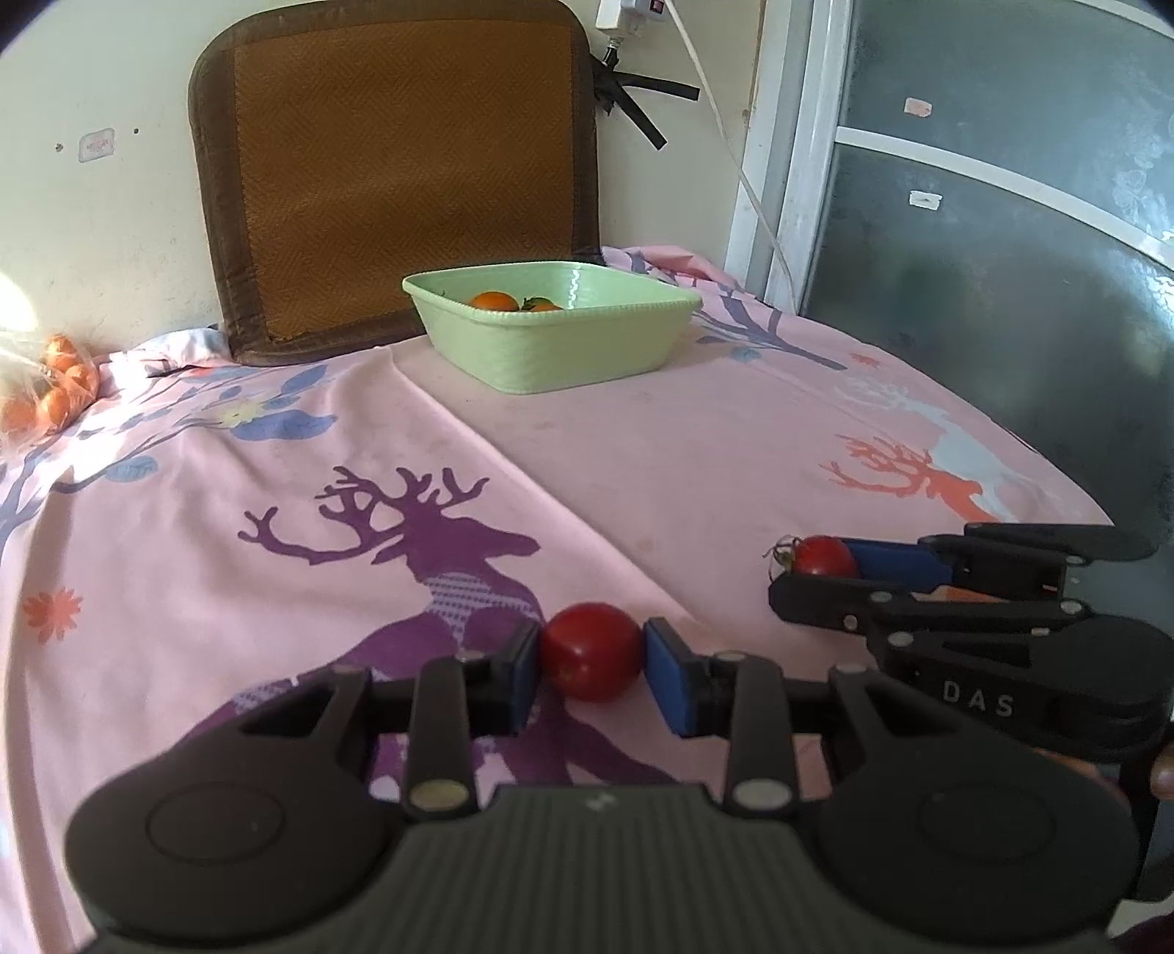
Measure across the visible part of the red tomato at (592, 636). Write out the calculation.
Actual size ≈ 2.6 cm
Edge pixels: (592, 602), (592, 701)
Size in the image = 701 - 602 = 99 px
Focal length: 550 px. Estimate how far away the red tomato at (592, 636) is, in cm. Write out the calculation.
Depth = focal length * actual size / size in the image = 550 * 2.6 / 99 = 14.4 cm
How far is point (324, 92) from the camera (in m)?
0.304
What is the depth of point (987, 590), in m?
0.161
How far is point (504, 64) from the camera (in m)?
0.371
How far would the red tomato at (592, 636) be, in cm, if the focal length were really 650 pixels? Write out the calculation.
Depth = focal length * actual size / size in the image = 650 * 2.6 / 99 = 17.1 cm
